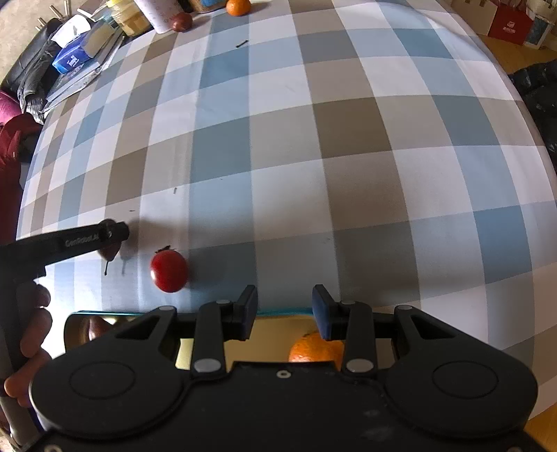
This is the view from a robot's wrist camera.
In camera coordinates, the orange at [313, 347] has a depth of 0.16 m.
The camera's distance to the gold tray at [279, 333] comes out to 0.19 m.
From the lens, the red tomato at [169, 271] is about 0.20 m away.
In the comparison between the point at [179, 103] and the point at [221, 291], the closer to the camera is the point at [221, 291].
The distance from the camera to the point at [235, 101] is 0.25 m.
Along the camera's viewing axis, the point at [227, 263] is 0.22 m out.
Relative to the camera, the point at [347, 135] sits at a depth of 0.22 m.
